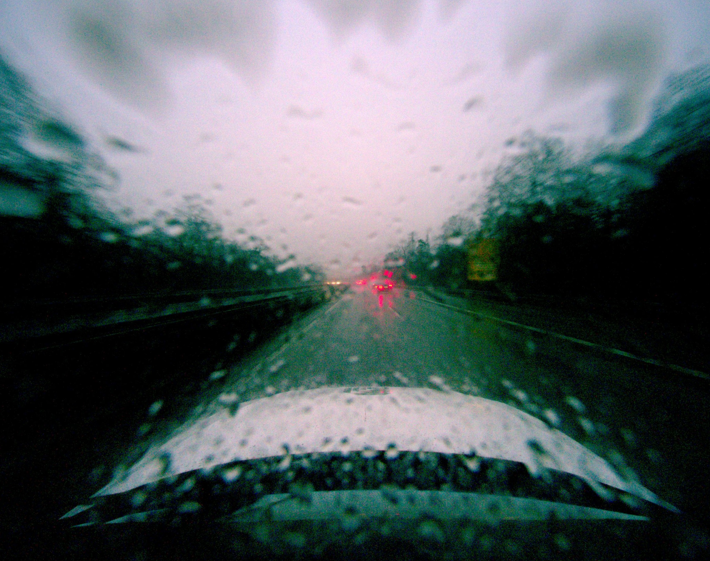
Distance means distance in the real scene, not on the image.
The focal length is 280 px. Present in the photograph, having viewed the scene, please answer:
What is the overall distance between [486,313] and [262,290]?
22137mm

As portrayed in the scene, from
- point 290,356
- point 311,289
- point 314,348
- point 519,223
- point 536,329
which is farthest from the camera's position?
point 519,223

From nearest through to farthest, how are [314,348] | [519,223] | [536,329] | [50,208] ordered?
1. [314,348]
2. [536,329]
3. [519,223]
4. [50,208]

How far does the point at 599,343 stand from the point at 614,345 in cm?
28

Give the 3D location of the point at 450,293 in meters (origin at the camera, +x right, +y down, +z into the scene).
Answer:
(9.27, 1.22, 26.94)

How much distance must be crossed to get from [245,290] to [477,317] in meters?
22.9

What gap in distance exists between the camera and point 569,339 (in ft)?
23.4

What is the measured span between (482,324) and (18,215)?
3902cm

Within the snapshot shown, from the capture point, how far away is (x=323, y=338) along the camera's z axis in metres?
7.82

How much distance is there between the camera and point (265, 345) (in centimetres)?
691

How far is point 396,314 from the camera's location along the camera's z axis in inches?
514

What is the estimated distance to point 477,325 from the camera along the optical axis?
26006 millimetres

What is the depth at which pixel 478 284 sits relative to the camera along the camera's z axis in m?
26.1

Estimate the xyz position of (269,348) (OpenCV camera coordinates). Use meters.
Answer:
(-1.97, 1.54, 6.47)

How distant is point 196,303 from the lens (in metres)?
7.09

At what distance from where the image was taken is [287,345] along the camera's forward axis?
22.5ft

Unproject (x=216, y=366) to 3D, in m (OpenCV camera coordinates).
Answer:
(-2.64, 1.60, 5.37)

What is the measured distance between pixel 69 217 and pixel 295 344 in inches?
1182

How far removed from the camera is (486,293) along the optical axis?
24364 mm

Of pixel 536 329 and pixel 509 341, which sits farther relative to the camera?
pixel 509 341

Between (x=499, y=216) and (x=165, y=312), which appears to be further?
(x=499, y=216)

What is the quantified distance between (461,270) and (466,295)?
239 cm
